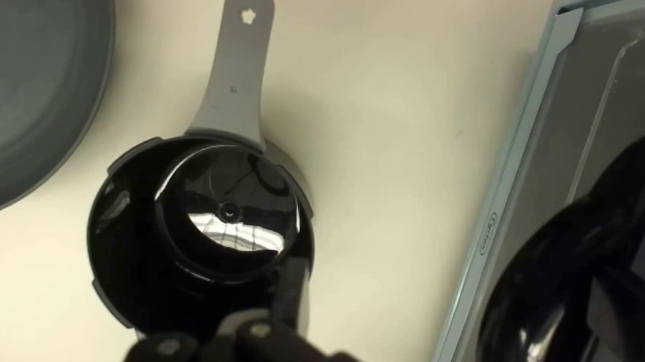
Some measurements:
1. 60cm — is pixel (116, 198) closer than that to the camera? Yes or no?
Yes
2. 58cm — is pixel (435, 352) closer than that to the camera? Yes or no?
Yes
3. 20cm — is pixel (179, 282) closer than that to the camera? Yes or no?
No
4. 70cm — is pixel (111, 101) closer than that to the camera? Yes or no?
Yes
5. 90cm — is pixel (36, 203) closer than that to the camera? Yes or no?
Yes
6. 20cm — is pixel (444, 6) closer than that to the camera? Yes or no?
No
